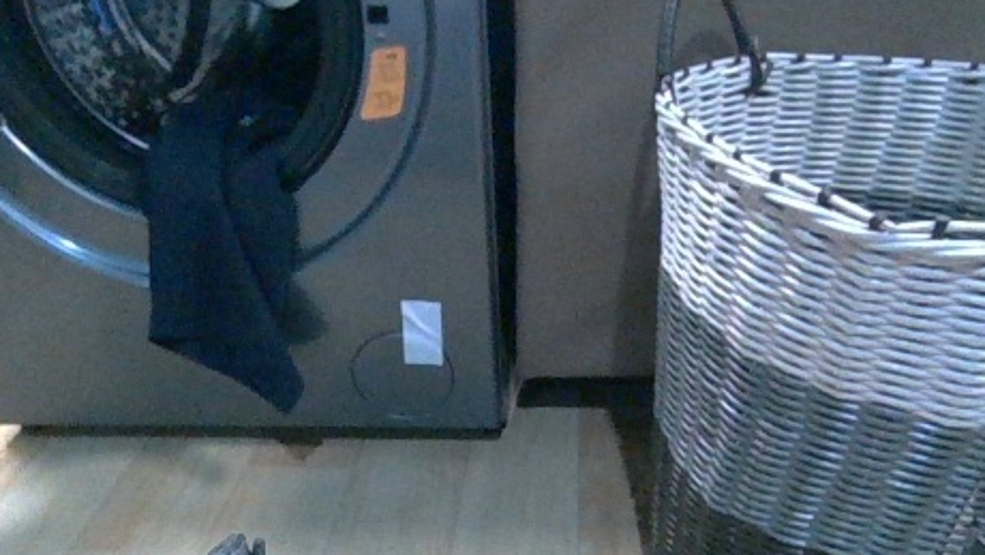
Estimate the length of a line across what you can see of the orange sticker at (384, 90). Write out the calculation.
True size ≈ 6.3 cm
Endpoints: (384, 48), (384, 118)
Apparent size = 118 − 48 = 70 px
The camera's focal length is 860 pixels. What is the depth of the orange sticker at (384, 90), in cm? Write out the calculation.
Depth = focal length × true size ÷ apparent size = 860 × 6.3 ÷ 70 = 77.4 cm
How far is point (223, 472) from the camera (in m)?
0.97
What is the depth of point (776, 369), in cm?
57.4
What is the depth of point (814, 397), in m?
0.56
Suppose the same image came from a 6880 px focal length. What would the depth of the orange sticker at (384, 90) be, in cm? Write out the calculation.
Depth = focal length × true size ÷ apparent size = 6880 × 6.3 ÷ 70 = 619.2 cm
